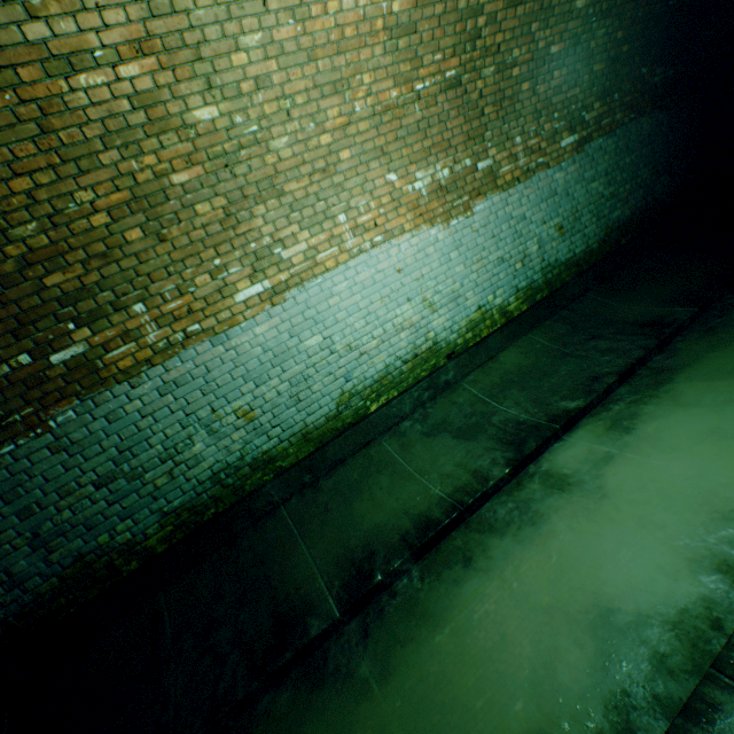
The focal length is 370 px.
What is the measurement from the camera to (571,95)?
516 cm

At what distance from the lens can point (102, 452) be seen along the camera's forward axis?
129 inches

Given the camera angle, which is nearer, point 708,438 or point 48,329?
point 708,438

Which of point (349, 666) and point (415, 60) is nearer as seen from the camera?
point (349, 666)

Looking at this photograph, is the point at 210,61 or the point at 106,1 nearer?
the point at 106,1

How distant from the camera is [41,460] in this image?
10.2 feet

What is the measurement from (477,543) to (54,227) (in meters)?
4.11

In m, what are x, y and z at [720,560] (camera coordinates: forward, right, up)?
(2.01, 1.94, -1.06)

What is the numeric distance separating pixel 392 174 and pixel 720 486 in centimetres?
398

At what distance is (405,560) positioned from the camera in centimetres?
289

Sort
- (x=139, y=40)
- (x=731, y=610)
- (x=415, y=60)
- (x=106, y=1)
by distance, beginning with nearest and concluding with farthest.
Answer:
(x=731, y=610) → (x=106, y=1) → (x=139, y=40) → (x=415, y=60)

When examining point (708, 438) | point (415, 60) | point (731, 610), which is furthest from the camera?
point (415, 60)

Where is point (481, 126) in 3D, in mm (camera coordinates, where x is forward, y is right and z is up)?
(4566, 1420, 2990)

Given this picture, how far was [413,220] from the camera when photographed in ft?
14.3

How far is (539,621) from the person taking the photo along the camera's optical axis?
215 cm

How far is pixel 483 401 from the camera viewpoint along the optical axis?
13.9 ft

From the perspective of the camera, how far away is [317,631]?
8.66 feet

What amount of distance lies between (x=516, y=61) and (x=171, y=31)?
13.1 feet

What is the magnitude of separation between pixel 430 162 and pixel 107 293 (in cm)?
368

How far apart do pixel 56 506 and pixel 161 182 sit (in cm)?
292

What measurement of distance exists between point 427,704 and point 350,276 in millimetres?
3571

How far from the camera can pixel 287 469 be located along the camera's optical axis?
3.92m

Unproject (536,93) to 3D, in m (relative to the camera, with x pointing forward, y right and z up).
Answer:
(4.85, 2.24, 3.62)
